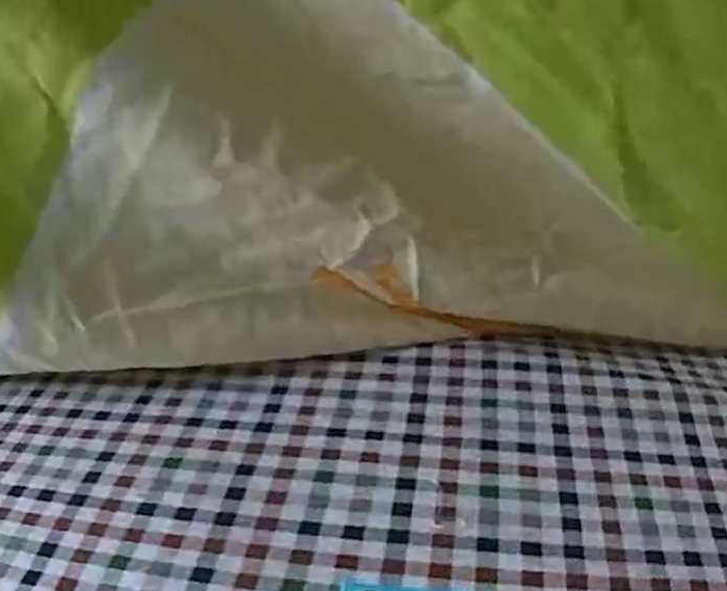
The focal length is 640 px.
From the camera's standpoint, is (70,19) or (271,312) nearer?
(70,19)

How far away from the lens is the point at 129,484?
20.7cm

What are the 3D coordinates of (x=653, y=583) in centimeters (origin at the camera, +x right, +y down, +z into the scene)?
(9.2, 8.3, 16.7)

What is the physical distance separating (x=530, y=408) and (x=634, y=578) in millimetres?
86

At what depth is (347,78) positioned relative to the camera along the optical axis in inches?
8.59

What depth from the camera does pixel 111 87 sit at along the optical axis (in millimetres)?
209

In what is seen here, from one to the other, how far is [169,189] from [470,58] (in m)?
0.118

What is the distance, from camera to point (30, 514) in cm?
19.2

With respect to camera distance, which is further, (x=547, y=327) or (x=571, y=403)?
(x=547, y=327)

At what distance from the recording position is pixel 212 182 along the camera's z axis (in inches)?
9.01

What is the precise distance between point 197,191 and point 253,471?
4.12 inches

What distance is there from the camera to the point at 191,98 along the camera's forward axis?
21.5 cm

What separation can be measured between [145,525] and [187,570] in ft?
0.085

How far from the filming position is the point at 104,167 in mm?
224

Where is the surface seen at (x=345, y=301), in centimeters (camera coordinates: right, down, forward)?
(-0.7, 0.2, 25.9)

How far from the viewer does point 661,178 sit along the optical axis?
8.65 inches

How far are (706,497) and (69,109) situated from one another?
27.1 cm

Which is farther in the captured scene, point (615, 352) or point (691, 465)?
point (615, 352)

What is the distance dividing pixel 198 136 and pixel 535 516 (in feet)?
0.575

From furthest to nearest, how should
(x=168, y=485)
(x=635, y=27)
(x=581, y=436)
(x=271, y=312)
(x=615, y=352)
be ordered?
(x=615, y=352)
(x=271, y=312)
(x=581, y=436)
(x=168, y=485)
(x=635, y=27)

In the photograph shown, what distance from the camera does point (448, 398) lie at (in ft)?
0.817

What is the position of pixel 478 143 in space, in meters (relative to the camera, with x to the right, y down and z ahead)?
(0.042, -0.057, 0.228)

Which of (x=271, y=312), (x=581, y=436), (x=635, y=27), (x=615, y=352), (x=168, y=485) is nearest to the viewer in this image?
(x=635, y=27)
